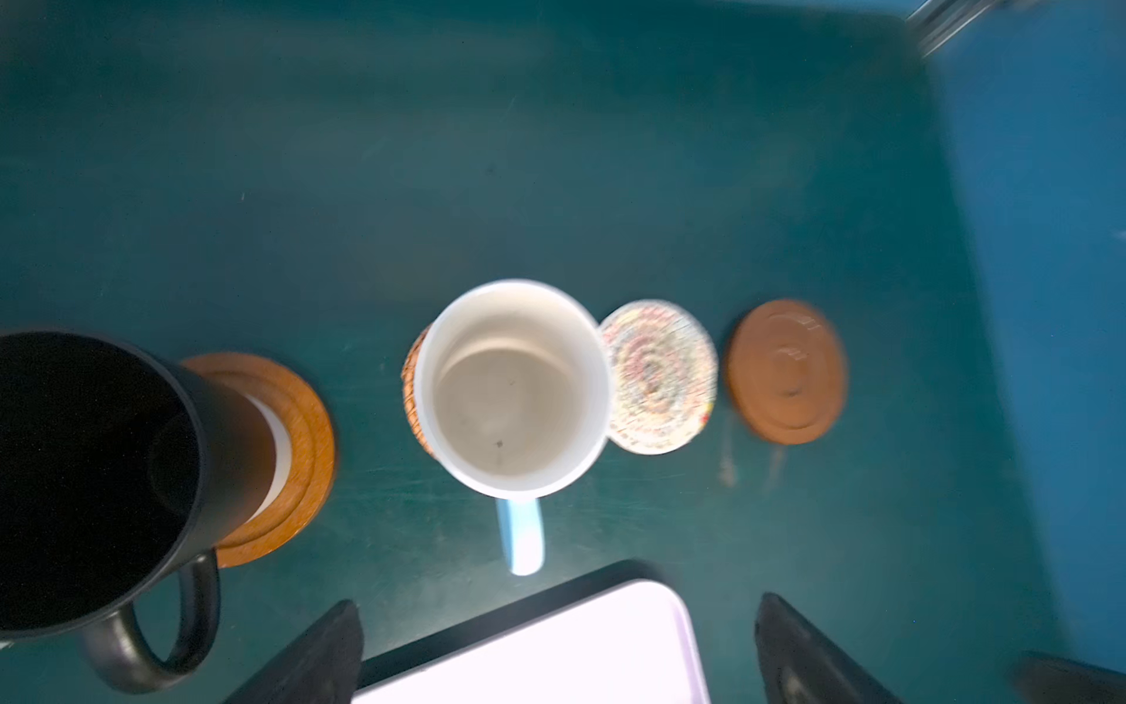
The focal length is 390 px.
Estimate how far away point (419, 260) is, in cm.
26.0
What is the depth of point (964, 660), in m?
0.346
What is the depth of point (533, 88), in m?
0.292
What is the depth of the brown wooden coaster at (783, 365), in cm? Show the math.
Real size ~ 10.8 cm
Opposite edges: (755, 309), (818, 436)
Apparent size = sqrt((818 - 755)**2 + (436 - 309)**2) = 142 px
Depth = focal length * real size / apparent size = 390 * 10.8 / 142 = 29.7 cm
